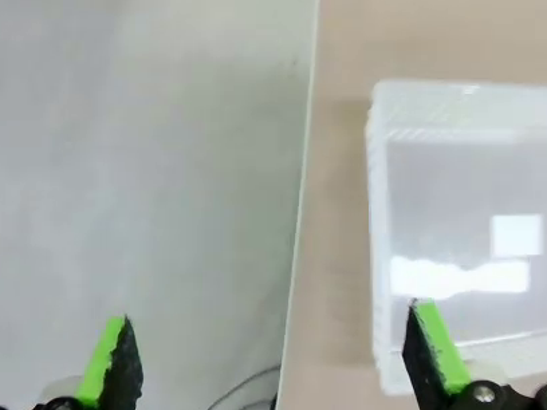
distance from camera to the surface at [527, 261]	39 cm
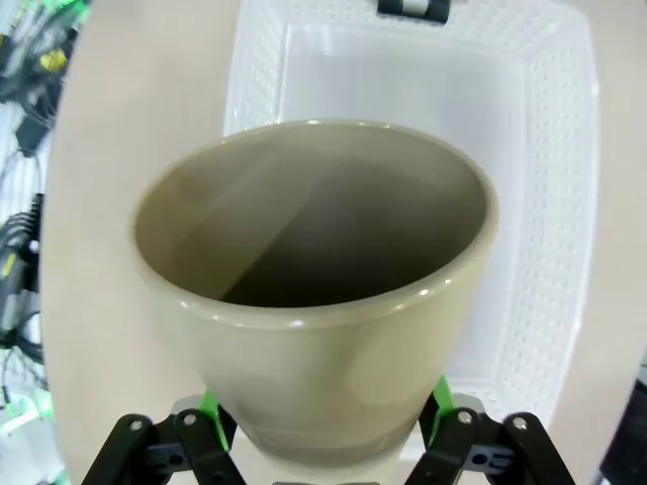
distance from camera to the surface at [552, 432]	26 cm
